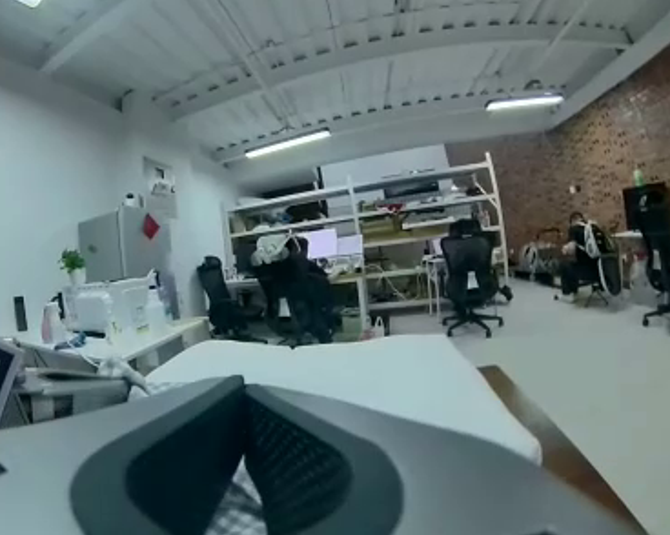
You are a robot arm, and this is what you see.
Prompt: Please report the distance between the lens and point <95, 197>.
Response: 158.8cm.

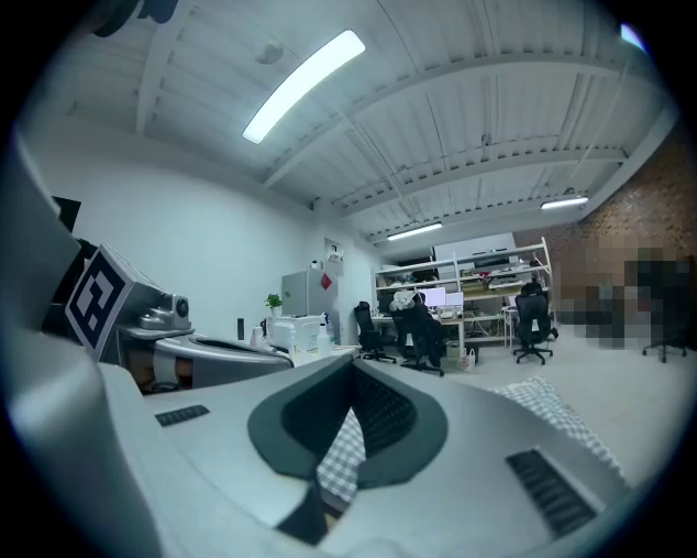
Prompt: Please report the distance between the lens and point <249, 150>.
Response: 149.9cm.

